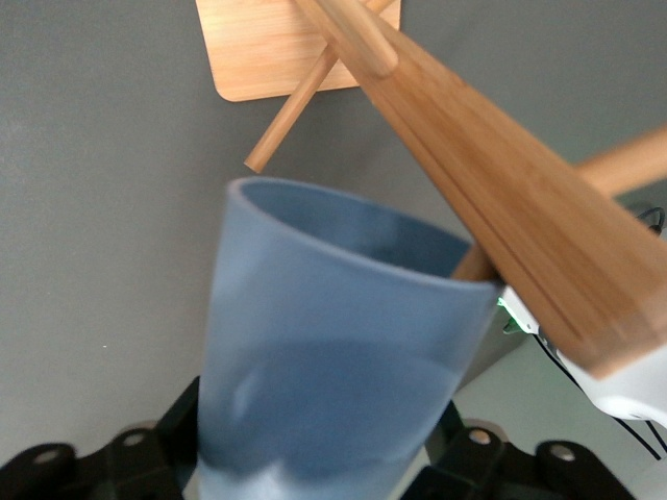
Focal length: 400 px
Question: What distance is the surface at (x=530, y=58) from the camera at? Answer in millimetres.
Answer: 400mm

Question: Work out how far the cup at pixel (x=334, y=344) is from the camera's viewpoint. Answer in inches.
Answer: 3.3in

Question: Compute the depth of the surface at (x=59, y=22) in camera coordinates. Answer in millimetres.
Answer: 294mm

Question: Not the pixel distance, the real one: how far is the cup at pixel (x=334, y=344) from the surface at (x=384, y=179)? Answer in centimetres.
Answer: 39.1cm

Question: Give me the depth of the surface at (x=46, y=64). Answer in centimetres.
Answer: 30.9cm

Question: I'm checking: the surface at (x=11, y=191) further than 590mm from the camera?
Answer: No

